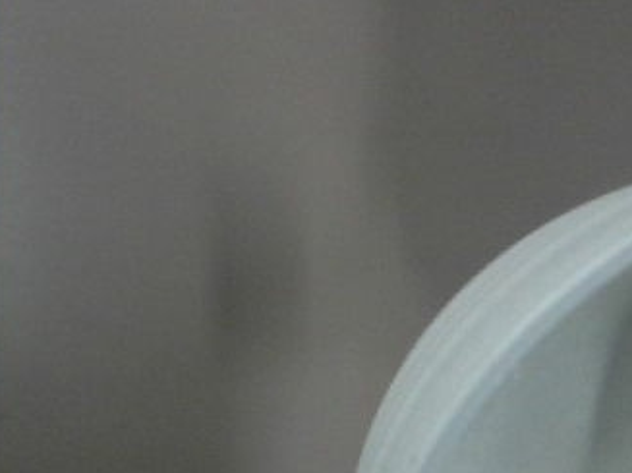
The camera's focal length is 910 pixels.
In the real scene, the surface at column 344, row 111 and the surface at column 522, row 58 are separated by 0.056 m, point to point.
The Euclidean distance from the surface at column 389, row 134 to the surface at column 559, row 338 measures 0.102 m.
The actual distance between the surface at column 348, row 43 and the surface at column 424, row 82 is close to 0.025 m.
